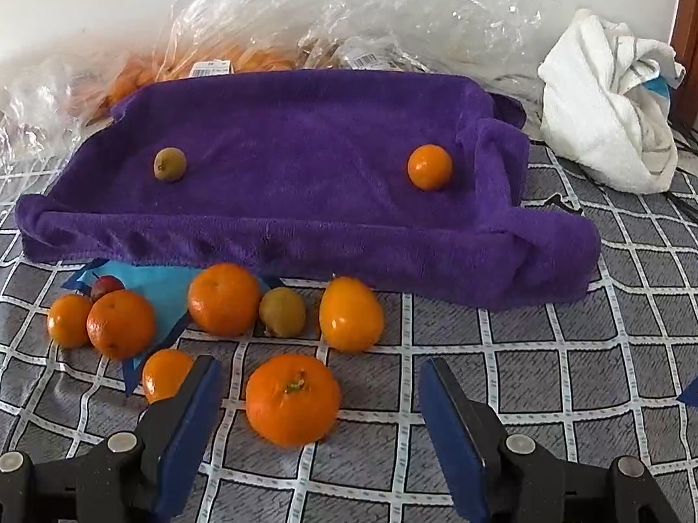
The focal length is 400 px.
**To crop this photo so the small orange at (429, 167) stays in but the large orange at (292, 394) is cut off, which side should I trim from, left or right?
[a] left [b] right**
a

**To wedge a folded napkin into the gap between the small orange at (429, 167) and the large orange at (292, 394), which side of the large orange at (292, 394) should it go against, from the camera's view: right or left?
[a] left [b] right**
b

**If a lamp at the camera lit two equally pale objects, which would get less light, the large orange at (292, 394) or the small orange at (429, 167)?
[a] the small orange [b] the large orange**
a

